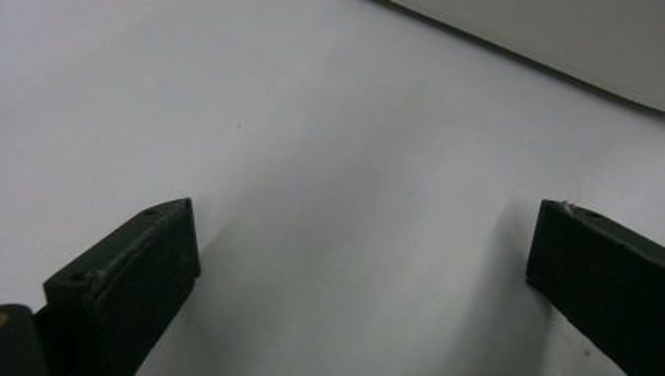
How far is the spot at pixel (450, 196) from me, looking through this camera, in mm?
around 128 mm
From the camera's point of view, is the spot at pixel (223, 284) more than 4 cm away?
yep
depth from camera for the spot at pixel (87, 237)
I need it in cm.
around 12.2 cm
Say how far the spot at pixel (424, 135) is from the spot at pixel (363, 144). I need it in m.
around 0.026 m
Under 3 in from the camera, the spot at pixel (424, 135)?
nope
